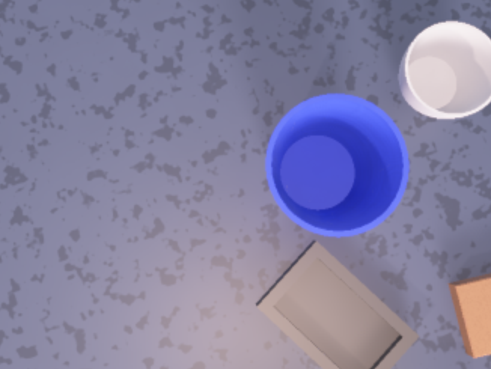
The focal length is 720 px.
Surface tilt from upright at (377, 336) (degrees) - 90°
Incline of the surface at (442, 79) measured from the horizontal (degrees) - 0°
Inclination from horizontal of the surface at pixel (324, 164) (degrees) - 0°
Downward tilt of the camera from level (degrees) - 87°
